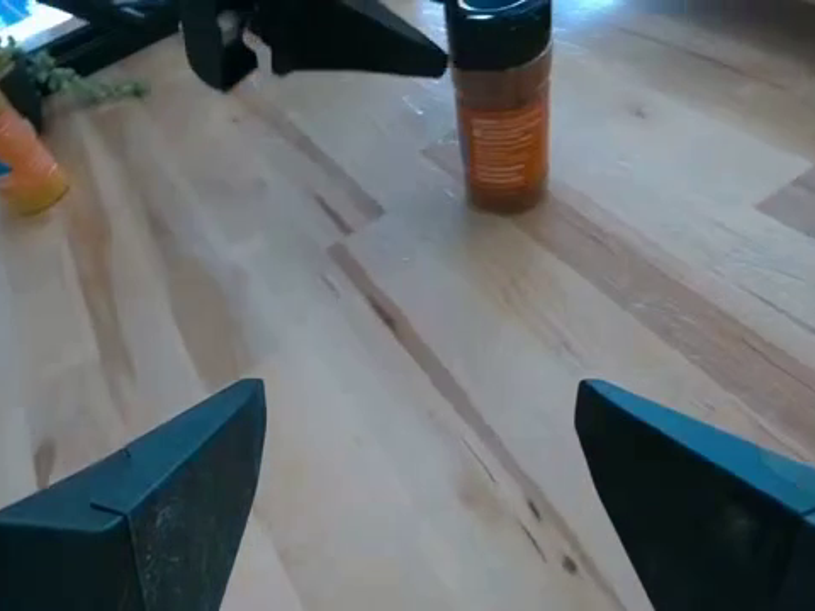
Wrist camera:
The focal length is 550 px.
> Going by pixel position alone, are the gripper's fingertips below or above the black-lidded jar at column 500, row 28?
Below.
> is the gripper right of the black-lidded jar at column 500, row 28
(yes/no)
No.
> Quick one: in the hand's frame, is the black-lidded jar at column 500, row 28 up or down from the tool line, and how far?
8.4 centimetres up.
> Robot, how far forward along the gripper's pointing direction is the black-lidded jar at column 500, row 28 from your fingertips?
14.8 centimetres.
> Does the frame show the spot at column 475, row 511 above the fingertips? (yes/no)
No.
